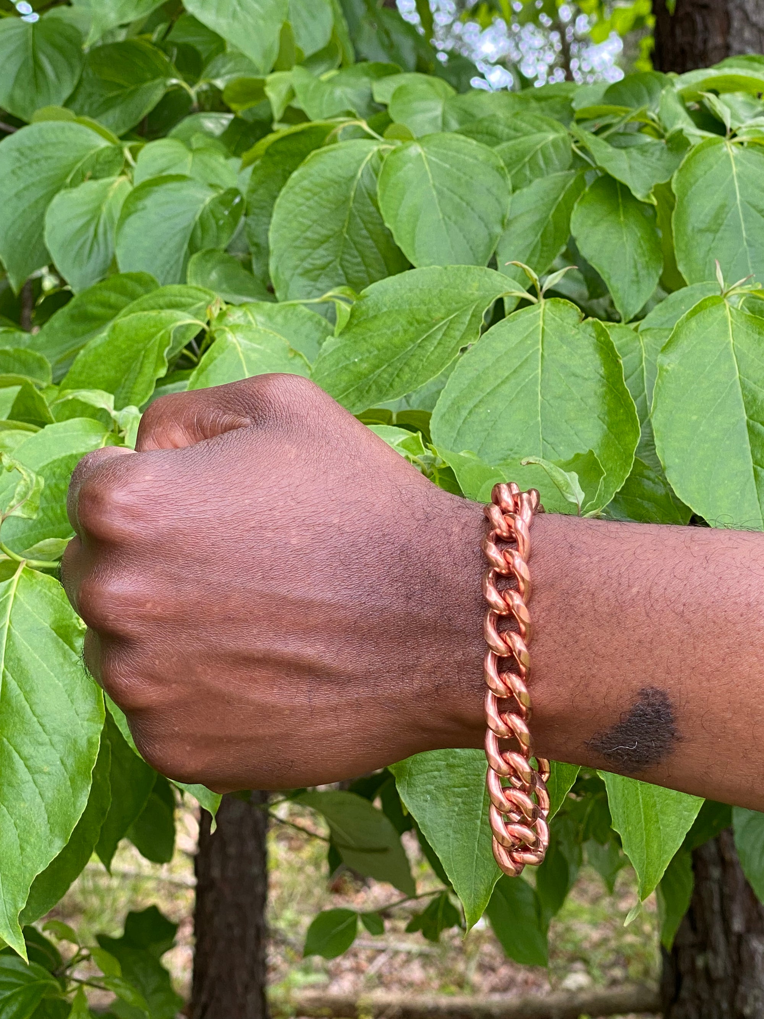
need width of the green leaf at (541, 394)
0.052 metres.
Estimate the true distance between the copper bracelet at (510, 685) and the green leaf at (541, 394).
0.103 metres.
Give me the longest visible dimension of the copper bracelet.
0.092 metres.
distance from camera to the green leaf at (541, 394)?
0.418 metres.
